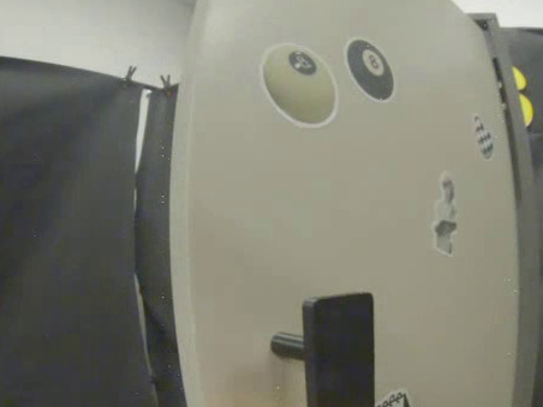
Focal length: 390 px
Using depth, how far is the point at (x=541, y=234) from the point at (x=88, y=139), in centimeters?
Best guess: 136.1 cm.

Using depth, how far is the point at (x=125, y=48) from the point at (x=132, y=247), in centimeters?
Best guess: 127.2 cm.

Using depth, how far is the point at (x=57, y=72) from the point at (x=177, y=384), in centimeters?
Best guess: 126.5 cm.

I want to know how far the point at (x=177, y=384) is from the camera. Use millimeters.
Depth: 1134 mm.

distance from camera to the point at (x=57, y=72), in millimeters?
1127 mm from the camera.

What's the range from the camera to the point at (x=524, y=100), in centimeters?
Roughly 85.3 cm from the viewpoint.

